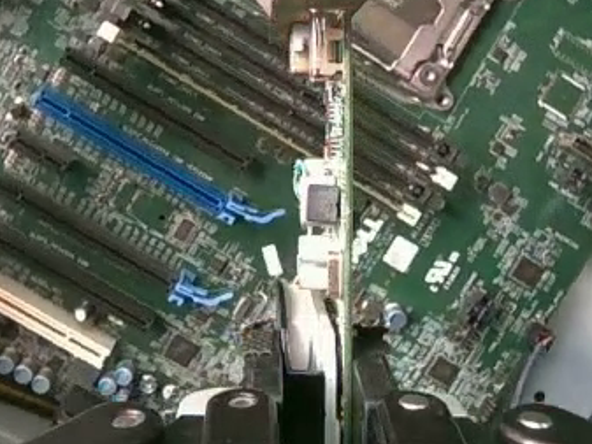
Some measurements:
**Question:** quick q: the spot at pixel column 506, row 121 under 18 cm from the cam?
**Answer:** No

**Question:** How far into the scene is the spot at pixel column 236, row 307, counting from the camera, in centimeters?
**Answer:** 30.9 cm

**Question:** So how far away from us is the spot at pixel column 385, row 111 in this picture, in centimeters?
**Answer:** 29.2 cm

